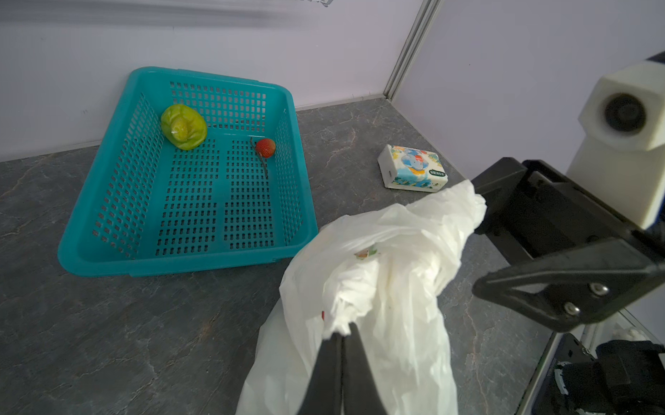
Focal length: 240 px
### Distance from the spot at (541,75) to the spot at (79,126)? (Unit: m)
0.933 m.

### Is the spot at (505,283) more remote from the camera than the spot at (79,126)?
No.

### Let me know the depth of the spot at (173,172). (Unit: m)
0.434 m.

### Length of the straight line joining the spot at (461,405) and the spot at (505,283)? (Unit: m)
0.345 m.

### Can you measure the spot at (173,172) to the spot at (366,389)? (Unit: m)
0.484 m.

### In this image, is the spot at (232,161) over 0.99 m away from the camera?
No.

